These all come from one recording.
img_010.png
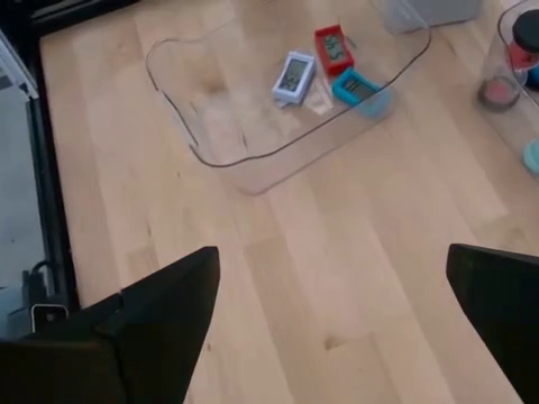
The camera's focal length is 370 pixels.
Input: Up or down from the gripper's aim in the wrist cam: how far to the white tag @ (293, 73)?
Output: up: 1.7 inches
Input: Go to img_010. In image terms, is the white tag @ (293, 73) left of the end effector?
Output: yes
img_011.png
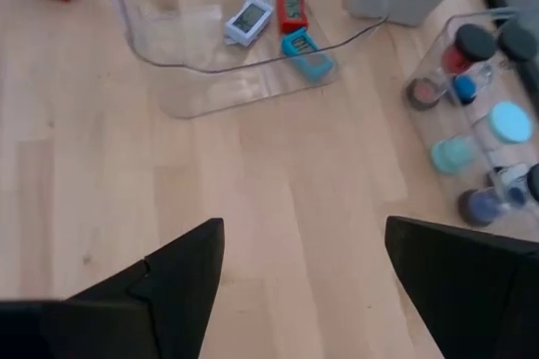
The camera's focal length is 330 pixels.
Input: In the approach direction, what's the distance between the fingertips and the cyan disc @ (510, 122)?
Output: 8.7 inches
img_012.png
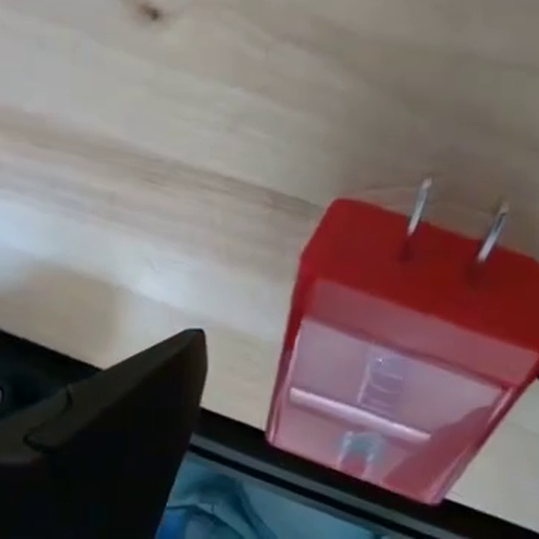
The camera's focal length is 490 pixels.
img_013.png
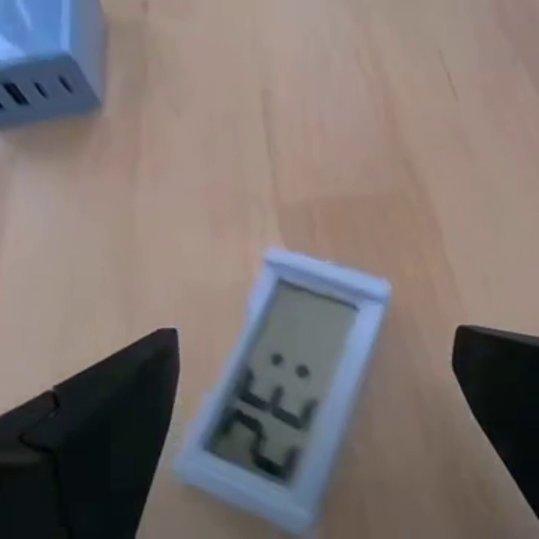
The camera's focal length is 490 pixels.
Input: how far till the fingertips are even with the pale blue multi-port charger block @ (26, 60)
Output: 3.2 inches
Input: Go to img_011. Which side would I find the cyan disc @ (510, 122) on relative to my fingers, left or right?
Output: right
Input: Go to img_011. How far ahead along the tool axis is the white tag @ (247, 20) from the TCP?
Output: 13.8 inches
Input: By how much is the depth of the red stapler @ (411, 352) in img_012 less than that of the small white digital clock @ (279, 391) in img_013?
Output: 1.3 inches
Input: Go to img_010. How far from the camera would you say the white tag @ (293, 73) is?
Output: 17.8 inches
